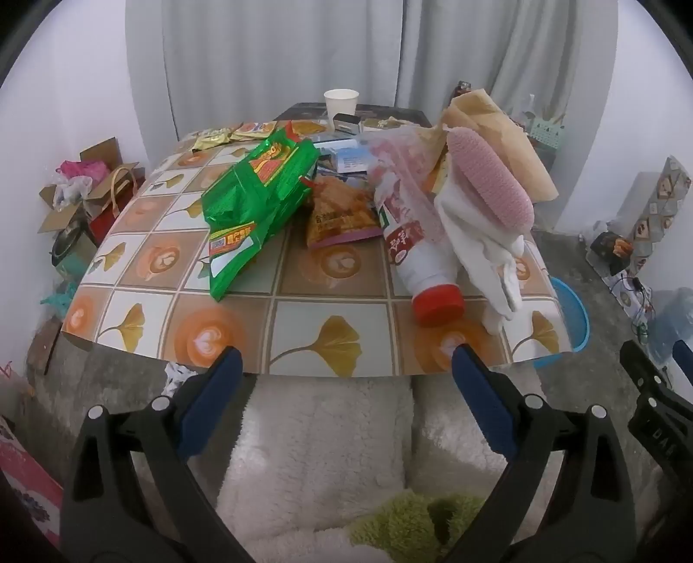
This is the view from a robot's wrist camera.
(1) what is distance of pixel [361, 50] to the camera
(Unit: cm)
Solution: Approximately 85.6 cm.
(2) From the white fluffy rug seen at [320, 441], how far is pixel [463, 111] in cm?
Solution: Approximately 27.5 cm.
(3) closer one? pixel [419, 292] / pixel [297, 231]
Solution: Pixel [419, 292].
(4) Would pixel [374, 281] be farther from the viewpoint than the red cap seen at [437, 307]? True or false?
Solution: True.
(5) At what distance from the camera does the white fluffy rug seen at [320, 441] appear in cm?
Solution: Approximately 17.0 cm.
